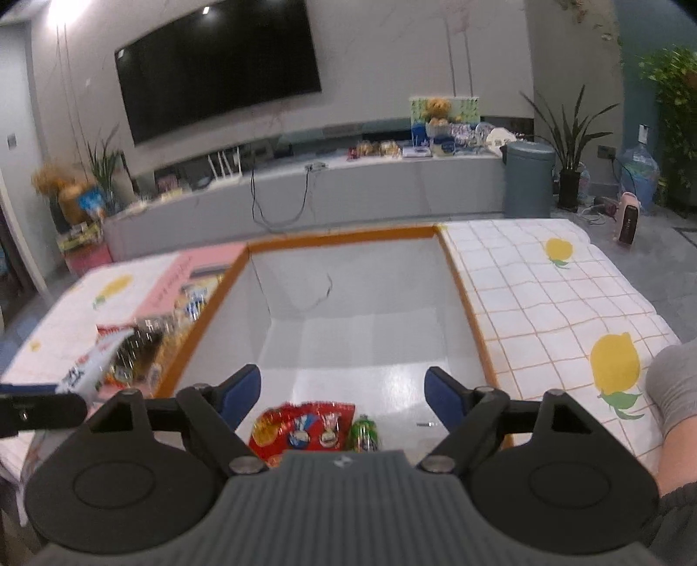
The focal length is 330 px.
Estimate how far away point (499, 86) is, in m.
1.358
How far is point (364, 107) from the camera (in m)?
1.514
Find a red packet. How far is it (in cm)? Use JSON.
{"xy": [300, 429], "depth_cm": 24.8}
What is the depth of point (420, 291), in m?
0.367
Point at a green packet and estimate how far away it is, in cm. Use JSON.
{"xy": [365, 433], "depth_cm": 24.7}
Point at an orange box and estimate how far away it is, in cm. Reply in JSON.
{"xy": [344, 242], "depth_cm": 33.9}
